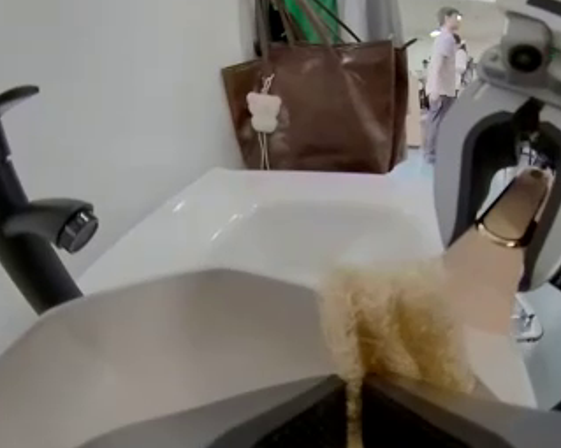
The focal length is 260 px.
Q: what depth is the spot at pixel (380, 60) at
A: About 43.7 cm.
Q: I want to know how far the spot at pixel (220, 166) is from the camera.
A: Maybe 54.2 cm.
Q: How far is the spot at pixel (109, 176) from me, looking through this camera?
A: It's about 33.1 cm away.
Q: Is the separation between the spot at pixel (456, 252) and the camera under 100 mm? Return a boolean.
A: false
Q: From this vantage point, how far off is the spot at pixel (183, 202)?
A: The depth is 39.4 cm.
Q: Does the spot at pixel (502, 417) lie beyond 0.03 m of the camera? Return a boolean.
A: true
